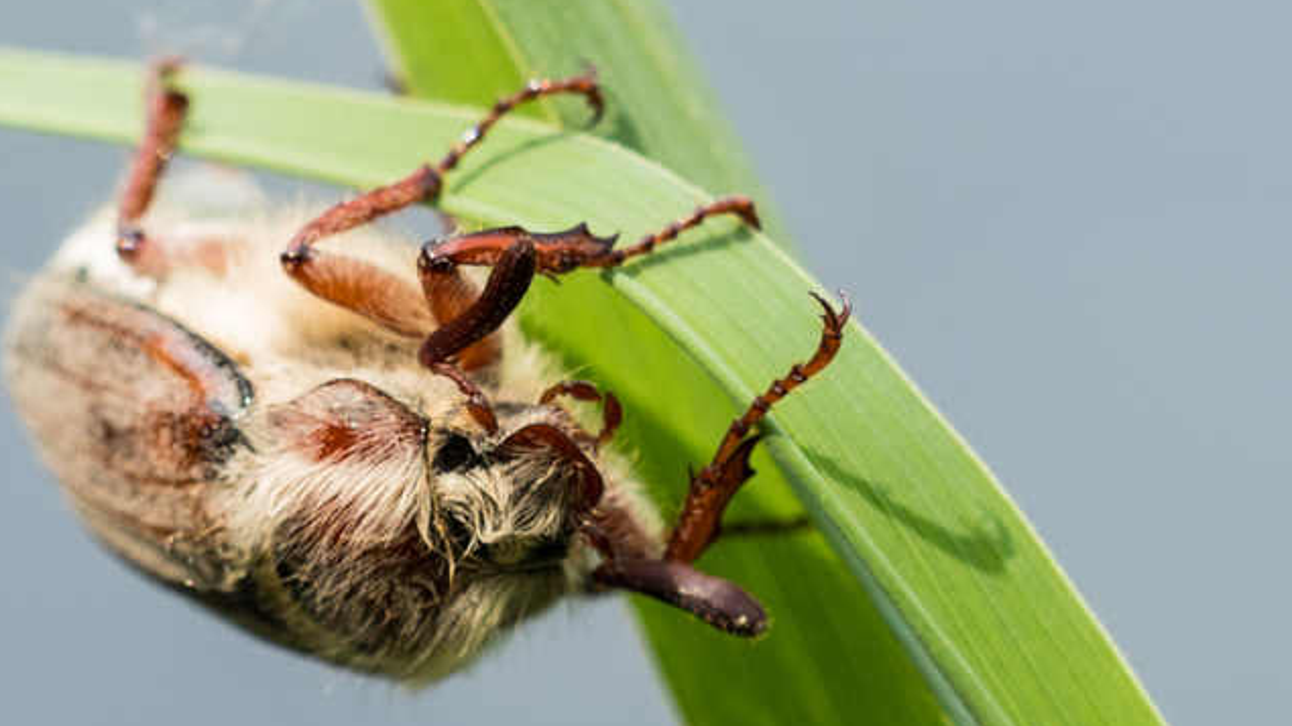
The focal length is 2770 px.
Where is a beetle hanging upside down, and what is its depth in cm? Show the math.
Pixel: (357, 419)
Edge pixels: (13, 320), (721, 519)
Apparent size = sqrt((721 - 13)^2 + (519 - 320)^2) = 735 px
Real size: about 2.3 cm
Depth = focal length * real size / apparent size = 2770 * 2.3 / 735 = 8.7 cm
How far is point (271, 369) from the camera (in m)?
0.089
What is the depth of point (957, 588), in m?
0.065
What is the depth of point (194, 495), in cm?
8.7
